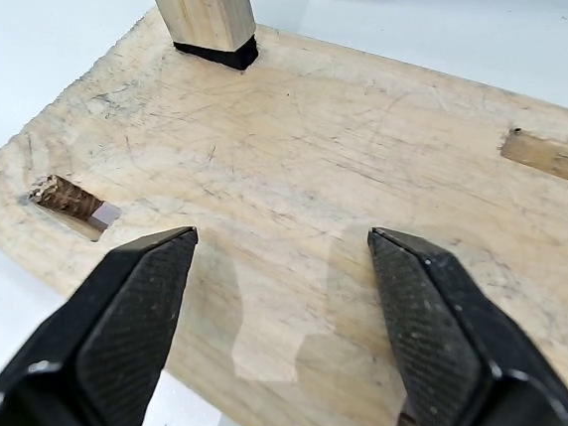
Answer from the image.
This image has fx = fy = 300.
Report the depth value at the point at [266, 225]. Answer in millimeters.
111 millimeters
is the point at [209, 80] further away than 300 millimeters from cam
no
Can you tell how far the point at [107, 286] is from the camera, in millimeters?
62 millimeters
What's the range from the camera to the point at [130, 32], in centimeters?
17.0 centimeters
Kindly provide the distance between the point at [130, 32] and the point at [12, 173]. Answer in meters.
0.096 meters
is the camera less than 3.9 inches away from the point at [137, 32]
no
